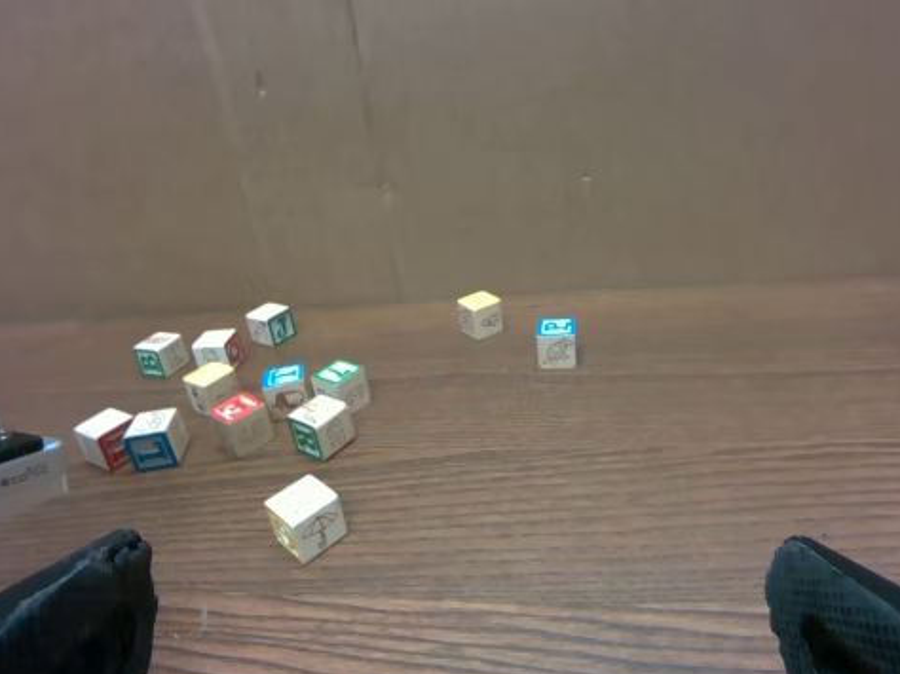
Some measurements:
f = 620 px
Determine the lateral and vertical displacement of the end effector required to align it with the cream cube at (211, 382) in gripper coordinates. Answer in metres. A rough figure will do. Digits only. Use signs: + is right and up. -0.20, -0.16
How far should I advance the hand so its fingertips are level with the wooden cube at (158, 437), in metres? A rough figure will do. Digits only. 0.28
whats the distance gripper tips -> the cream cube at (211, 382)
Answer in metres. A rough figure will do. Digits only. 0.43
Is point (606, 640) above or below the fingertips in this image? below
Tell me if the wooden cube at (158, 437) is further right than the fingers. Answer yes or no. no
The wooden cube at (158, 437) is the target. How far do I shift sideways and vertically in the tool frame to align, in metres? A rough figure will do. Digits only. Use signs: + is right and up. -0.22, -0.16
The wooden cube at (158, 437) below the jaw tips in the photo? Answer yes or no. no
